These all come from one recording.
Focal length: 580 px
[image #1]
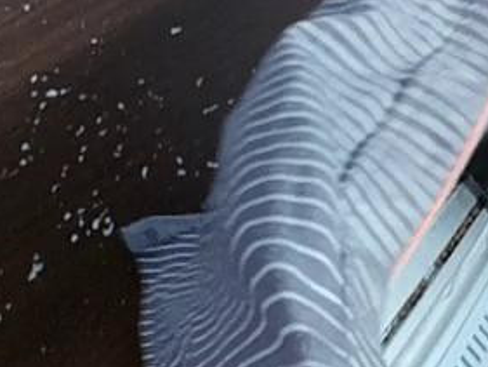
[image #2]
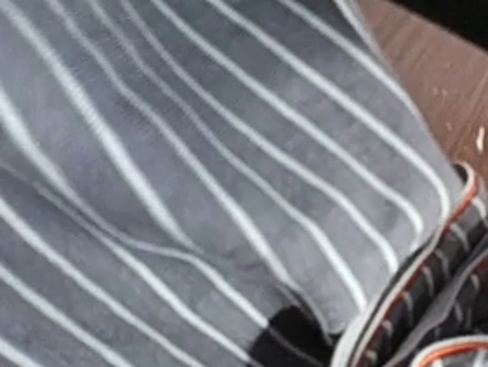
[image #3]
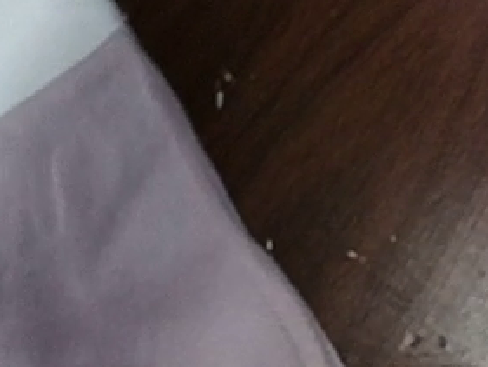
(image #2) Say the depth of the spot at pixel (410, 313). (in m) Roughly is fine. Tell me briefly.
The depth is 0.10 meters.
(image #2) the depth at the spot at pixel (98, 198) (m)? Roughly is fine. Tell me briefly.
The depth is 0.07 meters.
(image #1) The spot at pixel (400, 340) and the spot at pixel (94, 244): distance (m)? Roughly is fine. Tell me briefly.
My estimate is 0.21 meters.
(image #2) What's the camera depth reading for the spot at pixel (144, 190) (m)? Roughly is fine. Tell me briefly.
It's 0.07 meters away.
